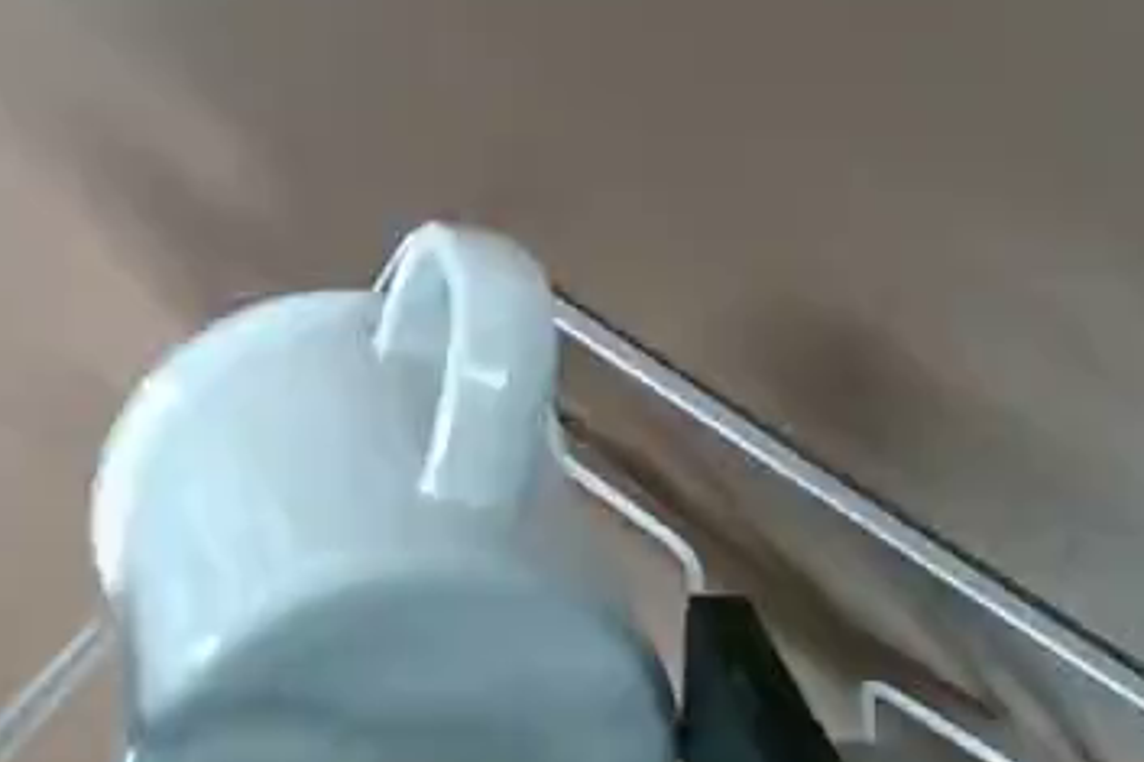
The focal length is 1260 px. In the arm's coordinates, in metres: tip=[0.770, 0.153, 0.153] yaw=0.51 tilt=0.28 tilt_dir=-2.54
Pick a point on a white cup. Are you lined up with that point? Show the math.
White cup: pixel (400, 757)
Going straight down, the gripper lands at: (321, 613)
Error right in the picture ~ 0.017 m
Error up in the picture ~ -0.003 m
Picture right, in the arm's axes = (cos(yaw), sin(yaw)) = (cos(0.51), sin(0.51)) = (0.873, 0.488)
Picture up, in the arm's axes = (-sin(yaw), cos(yaw)) = (-0.488, 0.873)
Move = error right * picture right + error up * picture up = 0.017 * (0.873, 0.488) + (-0.003) * (-0.488, 0.873) = (0.016, 0.006) m
New position = tip + move = (0.770, 0.153) + (0.016, 0.006) = (0.786, 0.159) m
Distance to move = sqrt(0.016**2 + 0.006**2) = 0.017 m
Lined up (within 0.02 m)? 0.017 < 0.02, so yes
